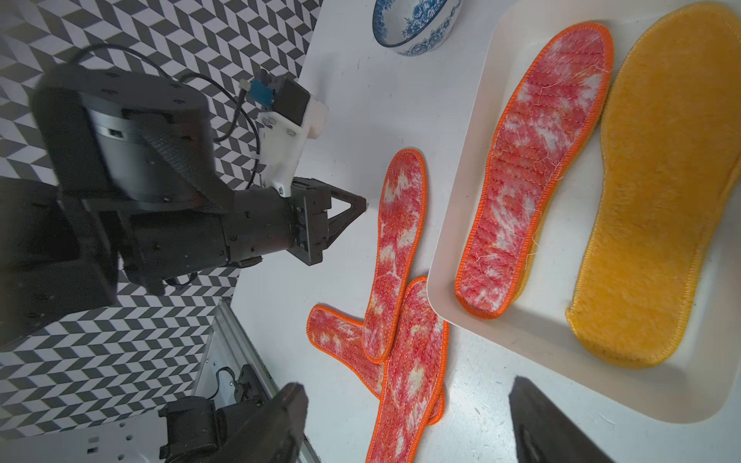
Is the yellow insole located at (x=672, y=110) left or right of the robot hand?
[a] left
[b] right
[b] right
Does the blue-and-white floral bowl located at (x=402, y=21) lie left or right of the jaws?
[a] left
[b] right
[b] right
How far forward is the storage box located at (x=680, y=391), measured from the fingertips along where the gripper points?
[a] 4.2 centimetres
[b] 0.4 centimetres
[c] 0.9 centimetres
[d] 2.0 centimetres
[a] 4.2 centimetres
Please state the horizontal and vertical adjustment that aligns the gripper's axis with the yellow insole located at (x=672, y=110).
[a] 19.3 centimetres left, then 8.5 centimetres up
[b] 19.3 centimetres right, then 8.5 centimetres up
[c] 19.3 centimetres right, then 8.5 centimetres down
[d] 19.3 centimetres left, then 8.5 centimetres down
[b] 19.3 centimetres right, then 8.5 centimetres up
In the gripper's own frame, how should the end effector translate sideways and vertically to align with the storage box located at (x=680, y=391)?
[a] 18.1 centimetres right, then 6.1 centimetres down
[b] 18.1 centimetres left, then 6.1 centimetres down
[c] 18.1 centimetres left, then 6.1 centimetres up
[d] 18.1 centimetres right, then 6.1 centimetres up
[a] 18.1 centimetres right, then 6.1 centimetres down
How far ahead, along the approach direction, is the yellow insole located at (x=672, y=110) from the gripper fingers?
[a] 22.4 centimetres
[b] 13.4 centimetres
[b] 13.4 centimetres
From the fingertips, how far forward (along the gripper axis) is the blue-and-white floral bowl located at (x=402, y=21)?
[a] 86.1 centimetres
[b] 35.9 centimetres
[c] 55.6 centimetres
[b] 35.9 centimetres
